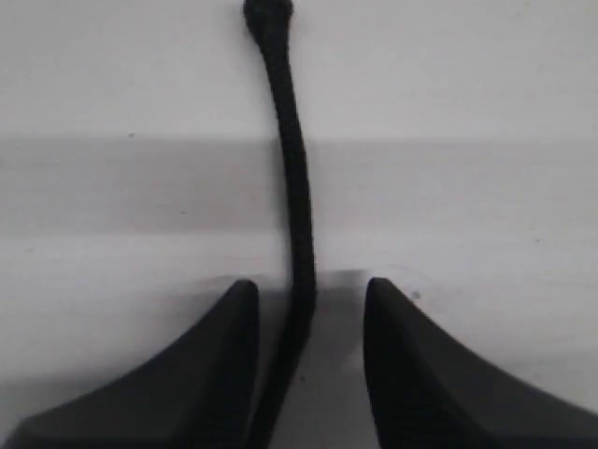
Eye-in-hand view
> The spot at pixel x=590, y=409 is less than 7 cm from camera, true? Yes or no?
no
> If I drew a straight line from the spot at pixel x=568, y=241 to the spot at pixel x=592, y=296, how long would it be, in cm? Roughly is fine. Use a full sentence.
From the spot at pixel x=568, y=241 to the spot at pixel x=592, y=296 it is 2 cm.
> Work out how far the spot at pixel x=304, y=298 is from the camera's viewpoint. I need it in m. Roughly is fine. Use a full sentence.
The spot at pixel x=304, y=298 lies at roughly 0.13 m from the camera.
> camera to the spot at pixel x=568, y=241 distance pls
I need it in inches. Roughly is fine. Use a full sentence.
The camera sees the spot at pixel x=568, y=241 at a depth of 6 in.
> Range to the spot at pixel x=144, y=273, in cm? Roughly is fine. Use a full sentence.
Seen from the camera, the spot at pixel x=144, y=273 lies at a depth of 13 cm.
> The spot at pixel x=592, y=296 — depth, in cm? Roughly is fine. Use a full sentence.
In this image, the depth of the spot at pixel x=592, y=296 is roughly 15 cm.
